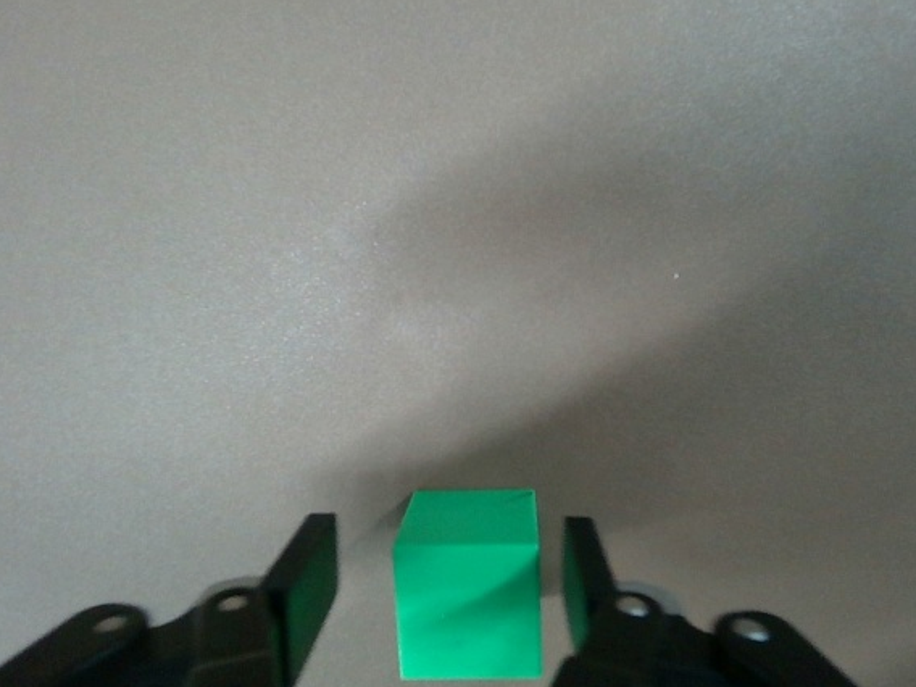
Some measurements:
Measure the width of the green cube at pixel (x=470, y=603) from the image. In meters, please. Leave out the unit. 0.035
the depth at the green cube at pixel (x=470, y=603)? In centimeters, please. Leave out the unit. 15.0
